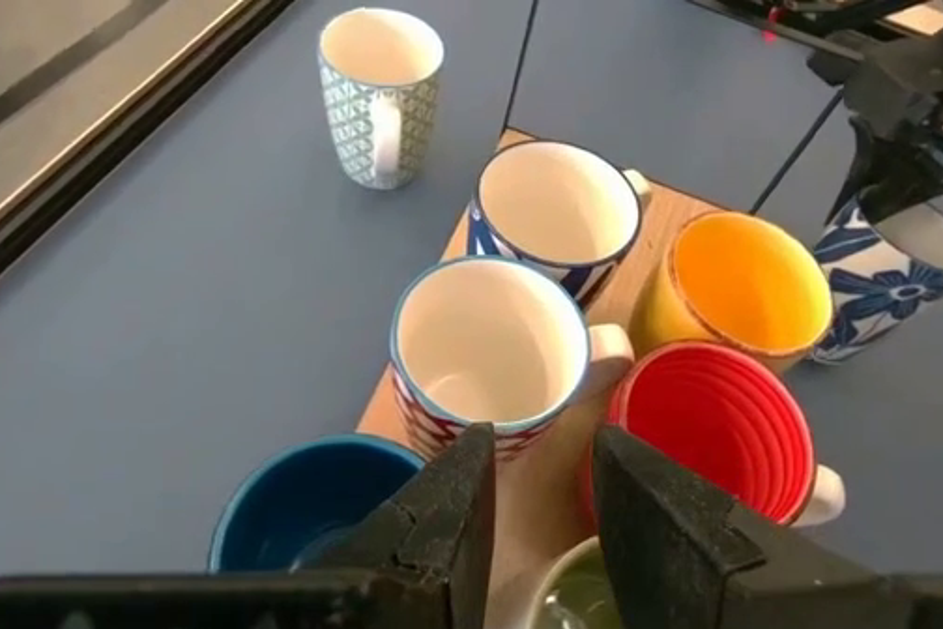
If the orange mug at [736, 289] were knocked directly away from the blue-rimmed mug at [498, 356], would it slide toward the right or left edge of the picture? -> right
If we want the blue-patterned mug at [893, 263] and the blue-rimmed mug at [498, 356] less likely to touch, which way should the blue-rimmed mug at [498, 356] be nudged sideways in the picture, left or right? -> left
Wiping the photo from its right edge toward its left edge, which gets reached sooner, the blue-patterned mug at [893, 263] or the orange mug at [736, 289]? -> the blue-patterned mug
